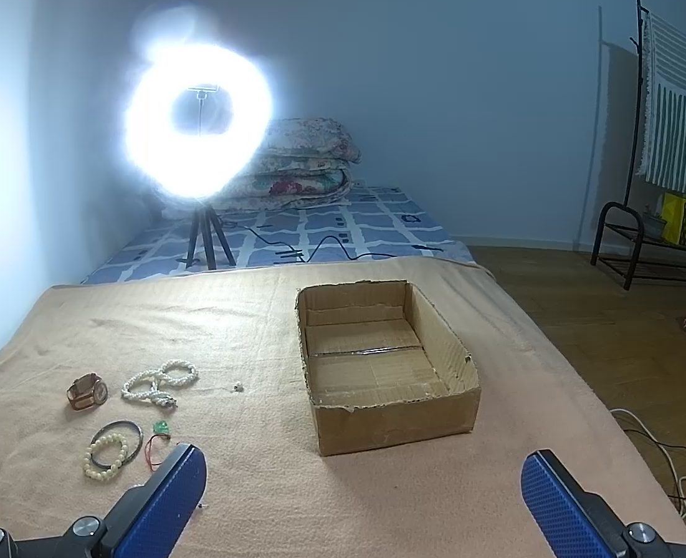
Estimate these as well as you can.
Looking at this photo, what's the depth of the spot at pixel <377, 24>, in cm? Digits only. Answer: 150.9
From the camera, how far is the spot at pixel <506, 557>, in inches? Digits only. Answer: 9.1
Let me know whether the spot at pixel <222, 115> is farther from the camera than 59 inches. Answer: No
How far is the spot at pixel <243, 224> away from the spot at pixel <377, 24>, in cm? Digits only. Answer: 116.6
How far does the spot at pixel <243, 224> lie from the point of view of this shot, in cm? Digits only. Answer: 118.4
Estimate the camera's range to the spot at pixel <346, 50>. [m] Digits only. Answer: 1.554
